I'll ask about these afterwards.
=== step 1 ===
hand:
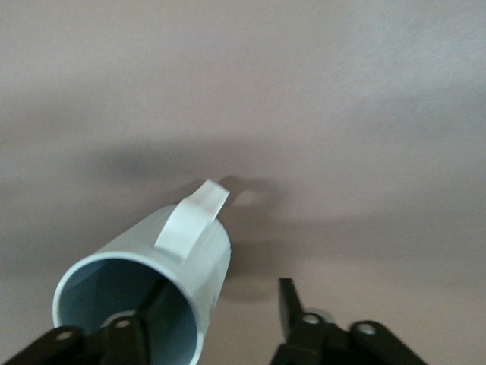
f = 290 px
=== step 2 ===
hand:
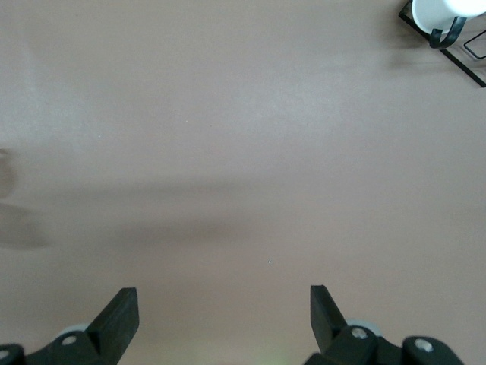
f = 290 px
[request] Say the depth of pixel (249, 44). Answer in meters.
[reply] 0.571 m
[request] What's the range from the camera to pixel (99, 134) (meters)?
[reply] 0.607 m
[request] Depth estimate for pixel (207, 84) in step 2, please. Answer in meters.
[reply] 0.585 m
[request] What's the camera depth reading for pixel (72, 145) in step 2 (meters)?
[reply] 0.612 m
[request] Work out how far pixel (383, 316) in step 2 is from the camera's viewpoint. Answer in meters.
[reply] 0.656 m
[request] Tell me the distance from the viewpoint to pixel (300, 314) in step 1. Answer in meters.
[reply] 0.118 m
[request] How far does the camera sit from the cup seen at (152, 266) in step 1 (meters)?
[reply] 0.135 m
